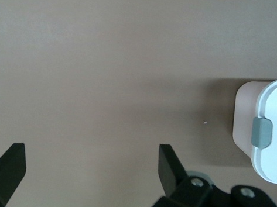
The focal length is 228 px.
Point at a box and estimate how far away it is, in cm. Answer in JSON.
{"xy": [268, 127], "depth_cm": 48.1}
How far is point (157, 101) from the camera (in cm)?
63.5
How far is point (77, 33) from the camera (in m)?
0.623
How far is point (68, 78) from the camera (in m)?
0.632
